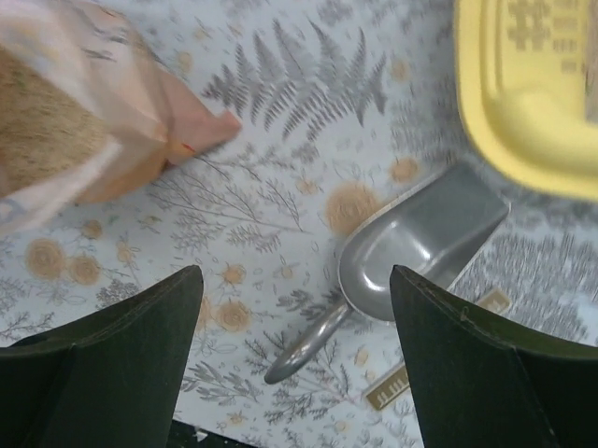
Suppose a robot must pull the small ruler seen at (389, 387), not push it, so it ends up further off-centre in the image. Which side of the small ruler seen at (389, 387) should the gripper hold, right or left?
right
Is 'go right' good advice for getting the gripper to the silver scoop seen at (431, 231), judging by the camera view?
yes
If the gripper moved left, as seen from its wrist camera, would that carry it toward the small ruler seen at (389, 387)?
no
